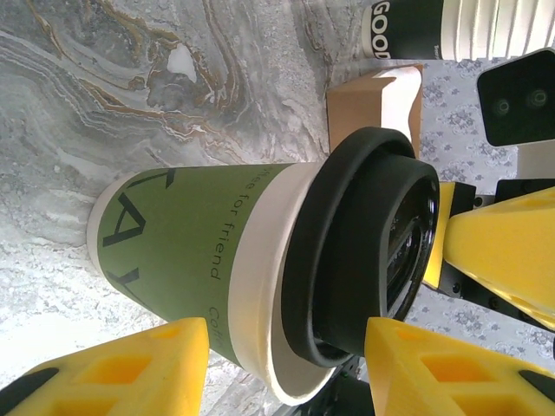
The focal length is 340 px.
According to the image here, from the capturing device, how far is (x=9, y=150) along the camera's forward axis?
0.413ft

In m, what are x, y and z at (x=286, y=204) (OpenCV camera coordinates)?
(0.001, -0.001, 0.094)

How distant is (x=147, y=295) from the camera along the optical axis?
0.127m

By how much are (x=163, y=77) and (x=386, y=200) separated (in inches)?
5.61

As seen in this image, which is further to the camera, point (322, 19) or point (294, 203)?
point (322, 19)

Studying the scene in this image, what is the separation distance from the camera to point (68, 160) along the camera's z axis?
0.473ft

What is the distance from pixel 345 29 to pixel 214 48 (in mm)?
223

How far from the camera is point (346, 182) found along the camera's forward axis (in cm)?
9.4

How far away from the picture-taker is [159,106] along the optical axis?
180 mm

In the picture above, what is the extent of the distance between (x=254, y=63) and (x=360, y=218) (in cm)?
19.0

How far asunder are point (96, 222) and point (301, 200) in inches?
4.07

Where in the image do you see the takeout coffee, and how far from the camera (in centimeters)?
(200, 251), 10.6 centimeters

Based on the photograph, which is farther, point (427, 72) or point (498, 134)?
point (427, 72)

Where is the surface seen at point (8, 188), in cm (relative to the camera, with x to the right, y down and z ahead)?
(-10.3, -0.8, 12.7)

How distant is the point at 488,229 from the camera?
10.6cm

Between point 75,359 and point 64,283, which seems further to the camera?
point 64,283

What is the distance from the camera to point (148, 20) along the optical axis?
16.8 cm

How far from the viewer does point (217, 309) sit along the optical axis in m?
0.100
